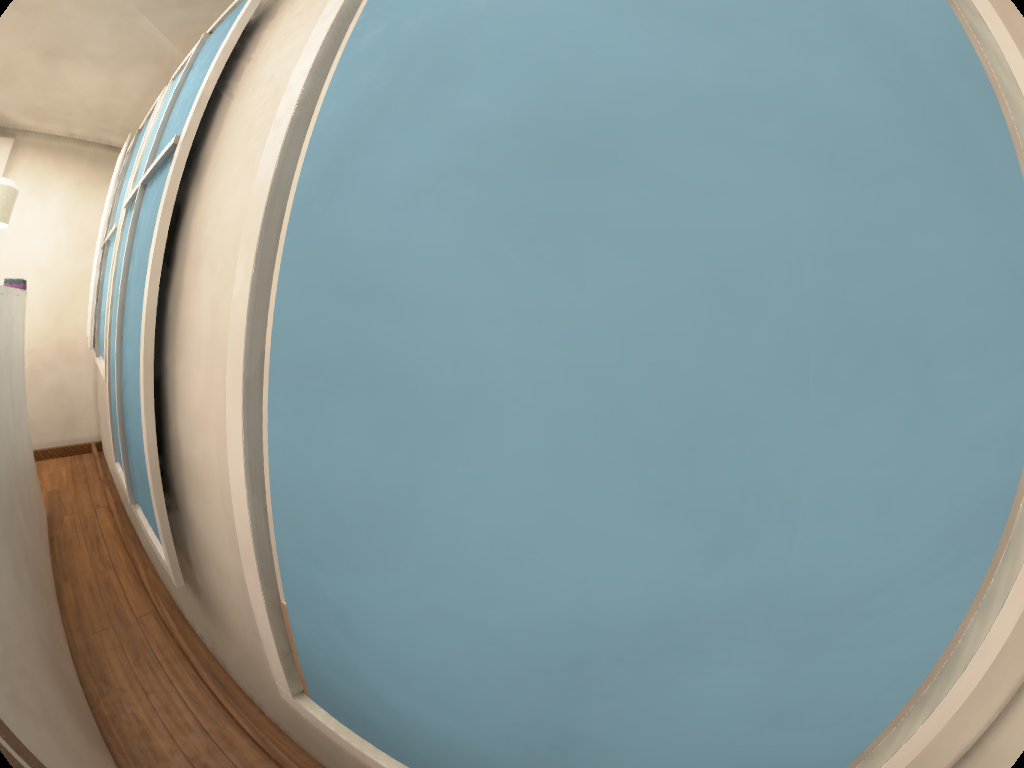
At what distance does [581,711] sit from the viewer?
8.82 inches

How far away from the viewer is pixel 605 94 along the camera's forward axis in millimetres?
195

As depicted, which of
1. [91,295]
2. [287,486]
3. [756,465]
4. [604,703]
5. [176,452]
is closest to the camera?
[756,465]

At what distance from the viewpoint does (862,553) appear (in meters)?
0.15

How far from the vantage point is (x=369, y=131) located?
0.901ft

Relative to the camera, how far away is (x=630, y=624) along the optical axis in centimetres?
20.8

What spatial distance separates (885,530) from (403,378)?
1.133 ft

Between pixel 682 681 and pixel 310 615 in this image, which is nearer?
pixel 682 681

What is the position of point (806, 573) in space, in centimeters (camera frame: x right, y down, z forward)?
(18.0, 11.6, 16.2)

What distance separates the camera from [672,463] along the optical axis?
196 millimetres

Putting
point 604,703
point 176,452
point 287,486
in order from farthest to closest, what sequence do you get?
1. point 176,452
2. point 287,486
3. point 604,703

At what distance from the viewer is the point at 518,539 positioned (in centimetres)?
23.7

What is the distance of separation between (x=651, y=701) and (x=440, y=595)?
188 mm

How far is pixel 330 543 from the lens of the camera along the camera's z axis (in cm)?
31.8

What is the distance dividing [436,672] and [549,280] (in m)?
0.35

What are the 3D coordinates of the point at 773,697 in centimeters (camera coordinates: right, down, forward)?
(19.3, 23.1, 16.3)

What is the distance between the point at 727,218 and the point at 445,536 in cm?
27.9

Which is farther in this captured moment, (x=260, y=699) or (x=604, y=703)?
(x=260, y=699)

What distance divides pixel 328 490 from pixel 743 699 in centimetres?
39.0

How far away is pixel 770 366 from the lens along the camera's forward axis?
17.2 cm

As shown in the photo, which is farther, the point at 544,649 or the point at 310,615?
the point at 310,615

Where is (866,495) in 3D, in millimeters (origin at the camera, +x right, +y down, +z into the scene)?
(208, 65, 147)

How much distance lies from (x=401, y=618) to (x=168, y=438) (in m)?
0.95
